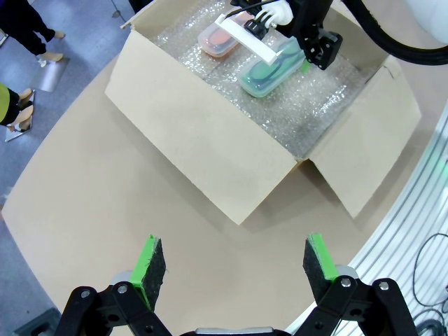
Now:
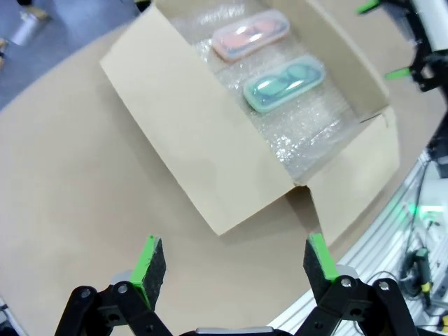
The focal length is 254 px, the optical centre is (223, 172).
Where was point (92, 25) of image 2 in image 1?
[110, 55]
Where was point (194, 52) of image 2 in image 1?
[178, 64]
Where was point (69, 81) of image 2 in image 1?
[85, 116]
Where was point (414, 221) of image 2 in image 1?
out of view
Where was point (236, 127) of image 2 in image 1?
[228, 118]
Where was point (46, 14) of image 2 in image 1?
[63, 56]
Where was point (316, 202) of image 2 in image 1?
[324, 174]
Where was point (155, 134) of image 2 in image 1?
[162, 144]
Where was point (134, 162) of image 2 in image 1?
[154, 172]
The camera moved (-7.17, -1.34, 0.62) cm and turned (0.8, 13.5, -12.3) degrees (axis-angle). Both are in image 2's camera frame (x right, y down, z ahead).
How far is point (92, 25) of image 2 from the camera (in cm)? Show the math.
Same point in image 1: (110, 55)
Lens distortion: too large to triangulate
Depth ≈ 134.0 cm
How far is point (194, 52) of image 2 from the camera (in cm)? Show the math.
Same point in image 1: (178, 64)
Lens distortion: too large to triangulate
Depth ≈ 31.6 cm
